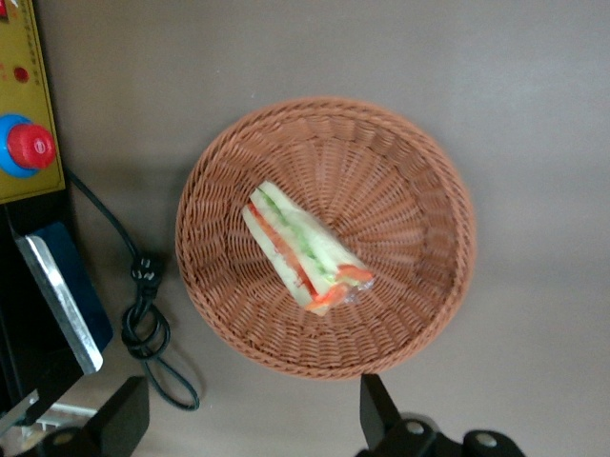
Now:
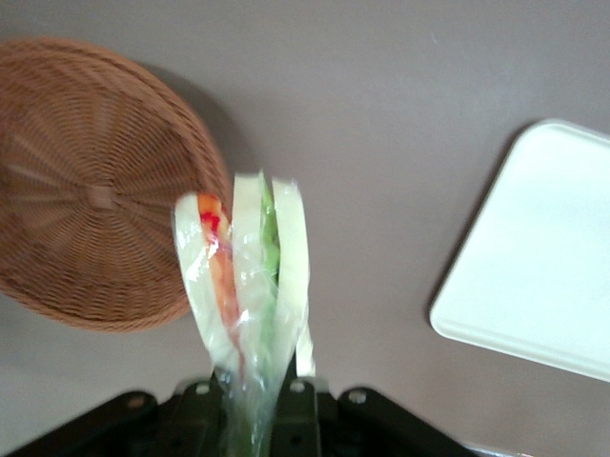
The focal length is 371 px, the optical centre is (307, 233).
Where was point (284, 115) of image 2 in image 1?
[494, 122]
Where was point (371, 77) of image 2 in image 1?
[585, 61]
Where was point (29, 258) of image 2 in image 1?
[256, 318]
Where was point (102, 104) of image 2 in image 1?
[316, 154]
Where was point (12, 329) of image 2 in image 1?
[232, 394]
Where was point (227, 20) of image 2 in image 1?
[428, 46]
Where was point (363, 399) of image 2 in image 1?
on the gripper
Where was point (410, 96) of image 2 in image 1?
out of view
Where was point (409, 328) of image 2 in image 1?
out of view
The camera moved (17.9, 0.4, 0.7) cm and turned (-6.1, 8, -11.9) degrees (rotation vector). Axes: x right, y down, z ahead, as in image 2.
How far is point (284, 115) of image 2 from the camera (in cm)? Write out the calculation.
Same point in image 1: (494, 122)
Lens distortion: small
With the camera's turn undone = (494, 122) rotated by (6.1, -8, 11.9) degrees = (460, 121)
Parallax in x = 460 − 284 = 176 px
Pixels from centre = 460 − 307 = 153 px
Depth = (focal length × move right − pixels from centre × move ahead) / parallax = (371 × 17.9 − 153 × 0.7) / 176 = (6640.9 − 107.1) / 176 = 6533.8 / 176 = 37.1 cm
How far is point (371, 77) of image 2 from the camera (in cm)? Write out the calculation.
Same point in image 1: (585, 61)
Lens distortion: small
With the camera's turn undone = (585, 61) rotated by (6.1, -8, 11.9) degrees = (553, 84)
Parallax in x = 553 − 371 = 182 px
Pixels from centre = 553 − 307 = 246 px
Depth = (focal length × move right − pixels from centre × move ahead) / parallax = (371 × 17.9 − 246 × 0.7) / 182 = (6640.9 − 172.2) / 182 = 6468.7 / 182 = 35.5 cm
